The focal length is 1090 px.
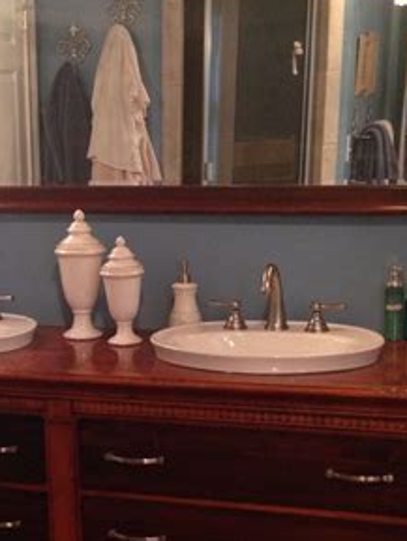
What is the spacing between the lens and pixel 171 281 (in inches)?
110

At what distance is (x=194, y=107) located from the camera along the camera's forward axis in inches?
107

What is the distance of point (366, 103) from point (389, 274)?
1.34 ft

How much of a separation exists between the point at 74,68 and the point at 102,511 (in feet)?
3.72

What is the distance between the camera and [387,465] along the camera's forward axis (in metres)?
2.23

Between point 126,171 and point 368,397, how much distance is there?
0.94 m

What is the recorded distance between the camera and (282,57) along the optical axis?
8.71ft

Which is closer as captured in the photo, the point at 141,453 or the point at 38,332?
the point at 141,453

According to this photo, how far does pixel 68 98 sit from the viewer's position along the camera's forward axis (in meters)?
2.80

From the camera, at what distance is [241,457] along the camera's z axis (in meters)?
2.31

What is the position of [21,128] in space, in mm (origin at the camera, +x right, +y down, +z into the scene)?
(-475, -372, 2834)

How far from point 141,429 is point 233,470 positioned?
0.72ft

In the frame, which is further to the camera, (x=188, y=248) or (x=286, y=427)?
(x=188, y=248)

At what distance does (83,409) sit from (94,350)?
0.23 metres

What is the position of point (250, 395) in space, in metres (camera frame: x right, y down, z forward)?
(0.10, 0.26, 2.26)

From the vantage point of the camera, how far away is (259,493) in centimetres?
231

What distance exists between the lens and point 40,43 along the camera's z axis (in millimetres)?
2809

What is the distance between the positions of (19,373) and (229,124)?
0.82 metres

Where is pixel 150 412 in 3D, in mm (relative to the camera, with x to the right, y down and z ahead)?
(-113, 308, 2337)

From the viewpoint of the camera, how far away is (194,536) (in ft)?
7.74
